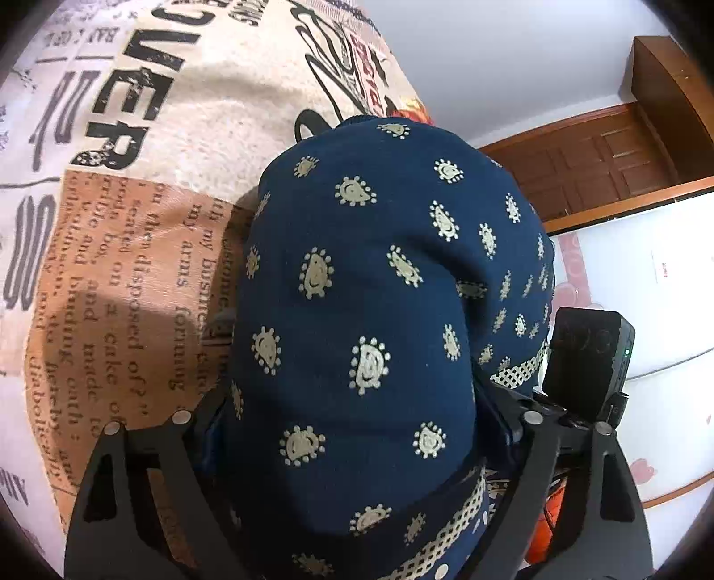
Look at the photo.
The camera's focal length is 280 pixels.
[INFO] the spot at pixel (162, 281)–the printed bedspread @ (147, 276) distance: 0.7 cm
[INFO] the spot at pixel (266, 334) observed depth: 7.2 cm
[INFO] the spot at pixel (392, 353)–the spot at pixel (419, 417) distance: 1.9 cm
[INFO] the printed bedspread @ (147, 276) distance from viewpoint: 9.2 cm
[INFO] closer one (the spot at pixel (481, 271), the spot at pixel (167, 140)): the spot at pixel (481, 271)
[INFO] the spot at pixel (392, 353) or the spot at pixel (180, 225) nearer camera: the spot at pixel (392, 353)
